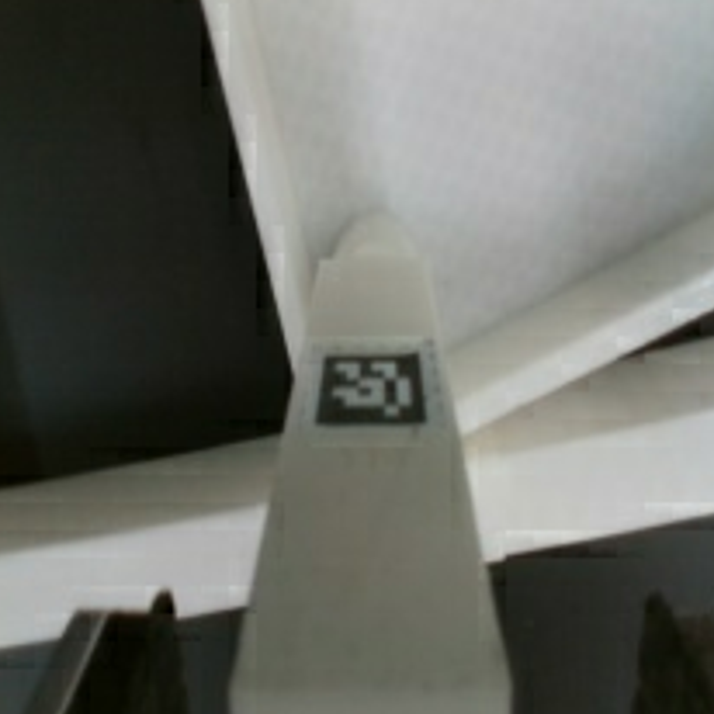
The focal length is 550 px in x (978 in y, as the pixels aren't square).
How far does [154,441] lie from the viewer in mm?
206

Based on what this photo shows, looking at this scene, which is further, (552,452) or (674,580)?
(674,580)

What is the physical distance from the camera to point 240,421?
20.3cm

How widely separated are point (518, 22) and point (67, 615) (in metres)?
0.184

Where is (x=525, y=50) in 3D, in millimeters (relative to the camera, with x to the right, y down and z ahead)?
(53, -54, 171)

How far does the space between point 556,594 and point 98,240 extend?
18.4cm

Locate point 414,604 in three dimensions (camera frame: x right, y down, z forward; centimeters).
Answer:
(0.7, 1.8, 7.0)

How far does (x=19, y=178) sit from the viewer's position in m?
0.189

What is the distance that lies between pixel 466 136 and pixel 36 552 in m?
0.162

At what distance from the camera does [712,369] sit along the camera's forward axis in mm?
173

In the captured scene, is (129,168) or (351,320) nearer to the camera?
(351,320)

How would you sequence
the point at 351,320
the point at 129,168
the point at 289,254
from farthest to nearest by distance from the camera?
the point at 129,168 > the point at 289,254 > the point at 351,320

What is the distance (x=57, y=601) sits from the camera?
0.616 feet

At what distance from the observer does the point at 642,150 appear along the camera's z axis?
0.577 feet

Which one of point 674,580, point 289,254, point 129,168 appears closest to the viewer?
point 289,254

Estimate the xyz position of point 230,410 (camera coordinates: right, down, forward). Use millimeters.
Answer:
(-46, 11, 203)

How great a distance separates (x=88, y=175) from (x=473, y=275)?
13.1 centimetres

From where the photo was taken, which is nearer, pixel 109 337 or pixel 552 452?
pixel 552 452

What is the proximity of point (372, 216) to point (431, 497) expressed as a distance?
104 millimetres

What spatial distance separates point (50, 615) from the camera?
0.619ft

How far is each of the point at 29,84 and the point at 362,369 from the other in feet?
0.453

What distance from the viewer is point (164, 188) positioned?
0.187 m

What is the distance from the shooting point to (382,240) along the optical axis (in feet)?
0.543
